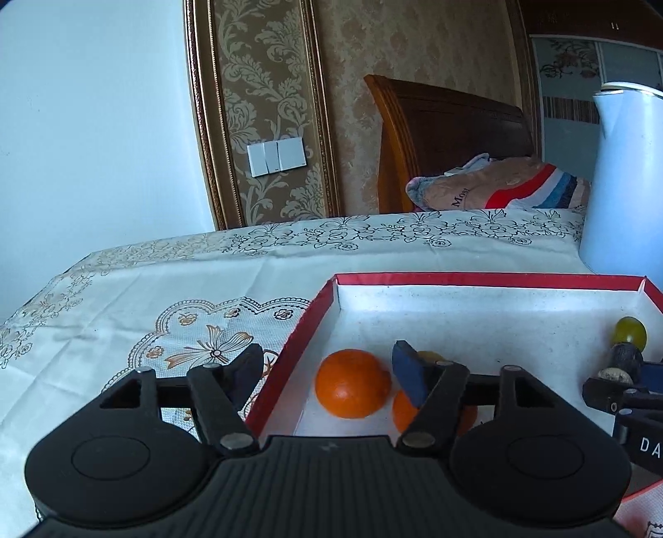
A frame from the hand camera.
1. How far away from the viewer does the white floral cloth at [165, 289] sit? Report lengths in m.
Maybe 0.354 m.
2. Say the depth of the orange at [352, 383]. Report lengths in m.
The orange at [352, 383] sits about 0.161 m away.
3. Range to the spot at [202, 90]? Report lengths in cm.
I'd say 63.4 cm.
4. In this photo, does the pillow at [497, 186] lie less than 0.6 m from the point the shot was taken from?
no
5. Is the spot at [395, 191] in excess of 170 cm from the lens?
no
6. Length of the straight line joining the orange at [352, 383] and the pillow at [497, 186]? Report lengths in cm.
Just about 107.1 cm.
